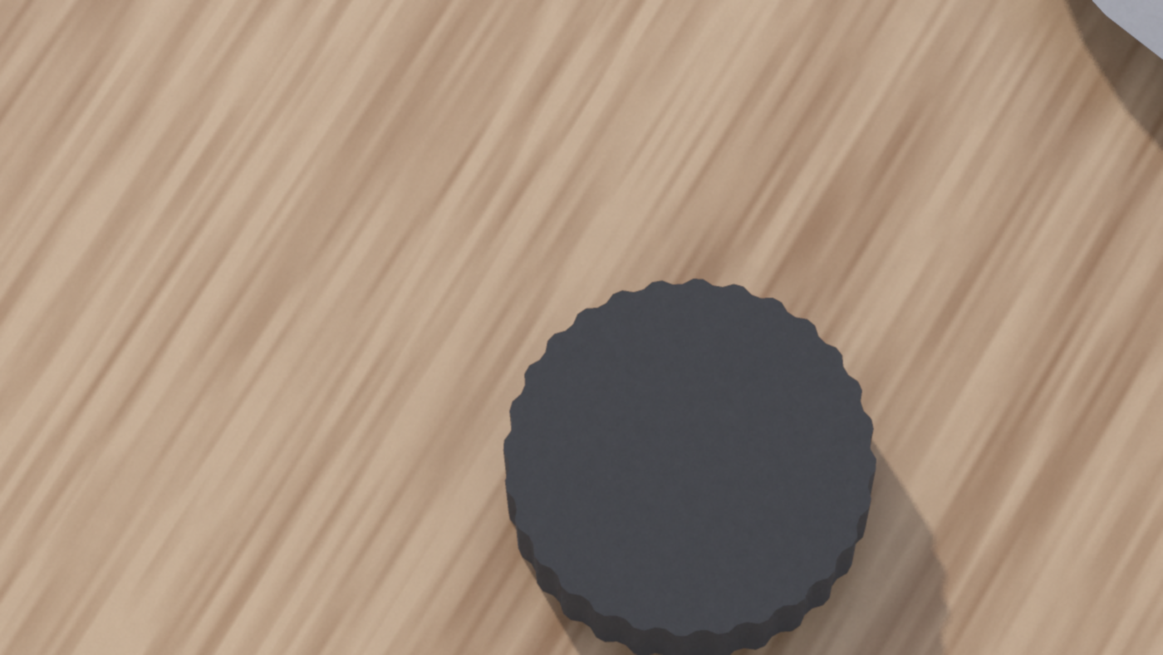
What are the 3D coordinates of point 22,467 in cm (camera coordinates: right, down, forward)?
(-8.8, 2.2, 63.3)

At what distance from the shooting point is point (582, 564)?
0.609 metres

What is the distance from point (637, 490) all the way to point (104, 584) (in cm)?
8.6

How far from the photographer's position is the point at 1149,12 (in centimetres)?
63.7

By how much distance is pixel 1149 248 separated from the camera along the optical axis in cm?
64.2

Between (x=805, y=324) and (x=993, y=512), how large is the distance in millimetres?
42

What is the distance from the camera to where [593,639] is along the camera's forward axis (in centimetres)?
62.2

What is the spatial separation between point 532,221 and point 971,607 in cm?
9.4

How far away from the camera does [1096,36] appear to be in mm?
654

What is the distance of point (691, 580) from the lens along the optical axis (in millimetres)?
608

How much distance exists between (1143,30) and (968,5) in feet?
0.111

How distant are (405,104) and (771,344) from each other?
0.251ft

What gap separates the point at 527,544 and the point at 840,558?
0.158ft

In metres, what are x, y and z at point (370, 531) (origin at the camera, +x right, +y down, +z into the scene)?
(-0.033, 0.032, 0.628)

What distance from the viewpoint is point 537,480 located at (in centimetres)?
61.4

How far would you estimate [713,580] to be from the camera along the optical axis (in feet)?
1.996

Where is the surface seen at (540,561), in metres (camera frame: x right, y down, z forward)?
(-0.006, 0.036, 0.610)

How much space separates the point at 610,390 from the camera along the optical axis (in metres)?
0.618
